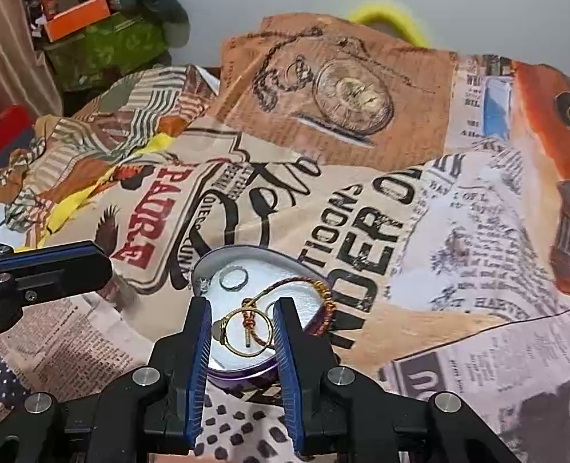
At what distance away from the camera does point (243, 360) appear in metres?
0.209

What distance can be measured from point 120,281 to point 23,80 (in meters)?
1.675

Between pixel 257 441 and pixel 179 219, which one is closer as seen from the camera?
pixel 257 441

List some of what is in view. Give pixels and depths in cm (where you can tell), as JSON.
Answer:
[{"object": "thin gold ring", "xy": [247, 328]}, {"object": "red-and-gold cord bracelet", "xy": [320, 288]}, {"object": "newspaper-print blanket", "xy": [505, 246], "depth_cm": 25.5}, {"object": "small silver ring", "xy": [234, 278]}]

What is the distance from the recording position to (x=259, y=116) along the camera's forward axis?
0.496 m

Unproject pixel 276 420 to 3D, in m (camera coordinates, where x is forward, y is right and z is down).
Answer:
(0.176, -0.002, 0.105)

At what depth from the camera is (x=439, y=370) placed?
184 mm

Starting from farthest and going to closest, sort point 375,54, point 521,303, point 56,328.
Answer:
point 375,54
point 56,328
point 521,303

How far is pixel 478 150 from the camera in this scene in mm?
365

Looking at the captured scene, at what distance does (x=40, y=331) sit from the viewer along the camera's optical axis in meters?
0.240

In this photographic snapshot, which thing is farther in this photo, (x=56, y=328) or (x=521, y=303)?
(x=56, y=328)

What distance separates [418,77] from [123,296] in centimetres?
58.3

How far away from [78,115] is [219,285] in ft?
3.448

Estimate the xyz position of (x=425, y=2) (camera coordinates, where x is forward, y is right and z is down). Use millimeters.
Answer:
(1003, 538, -808)

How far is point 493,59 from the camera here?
576 mm

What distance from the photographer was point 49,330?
24.1cm

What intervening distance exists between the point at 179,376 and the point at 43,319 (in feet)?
0.834

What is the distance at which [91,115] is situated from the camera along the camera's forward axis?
95.3 cm
